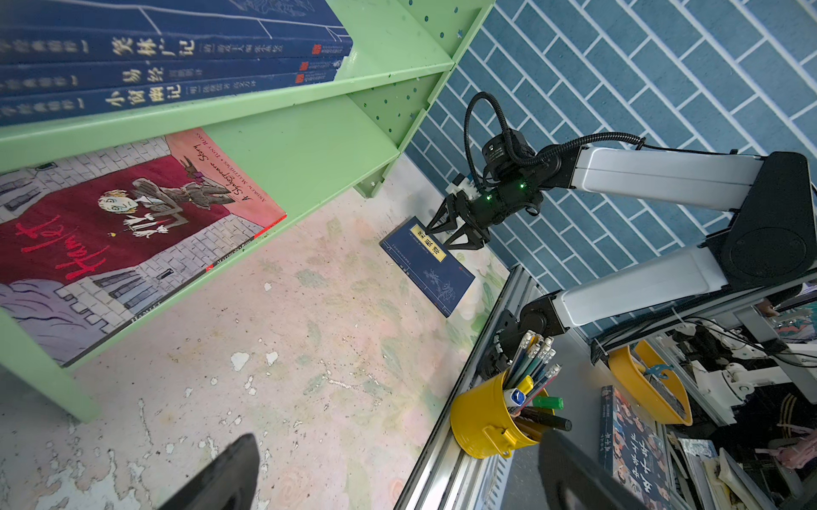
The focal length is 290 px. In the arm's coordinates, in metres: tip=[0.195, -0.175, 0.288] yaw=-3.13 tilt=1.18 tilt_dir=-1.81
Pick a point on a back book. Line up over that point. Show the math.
Back book: pixel (217, 29)
Going straight down, the gripper lands at: (251, 492)
Gap right in the picture ≈ -0.095 m
Gap up in the picture ≈ 0.126 m
Picture right, in the arm's axes = (cos(yaw), sin(yaw)) = (cos(-3.13), sin(-3.13)) = (-1.000, -0.012)
Picture up, in the arm's axes = (-sin(yaw), cos(yaw)) = (0.012, -1.000)
Move = gap right × picture right + gap up × picture up = -0.095 × (-1.000, -0.012) + 0.126 × (0.012, -1.000) = (0.097, -0.125) m
New position = tip + move = (0.195, -0.175) + (0.097, -0.125) = (0.292, -0.300) m
Distance to move = √(0.097² + (-0.125)²) = 0.158 m
Lined up already (within 0.02 m)? 0.158 ≥ 0.02, so no
